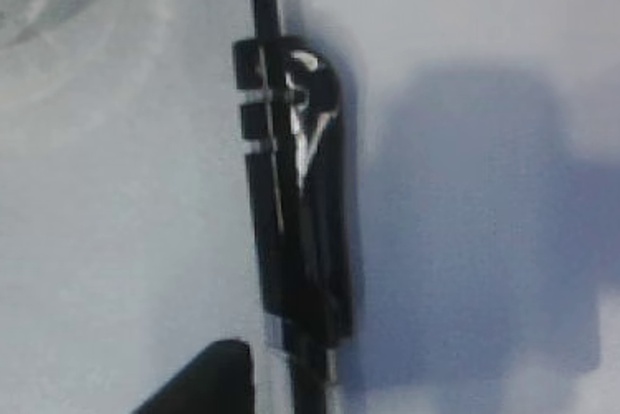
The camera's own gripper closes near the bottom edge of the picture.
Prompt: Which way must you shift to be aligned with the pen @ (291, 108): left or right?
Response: Left.

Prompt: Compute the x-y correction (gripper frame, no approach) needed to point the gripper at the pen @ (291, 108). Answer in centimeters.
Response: 2.3 cm left, 3.9 cm up.

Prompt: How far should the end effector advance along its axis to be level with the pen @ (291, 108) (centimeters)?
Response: About 1.6 cm.

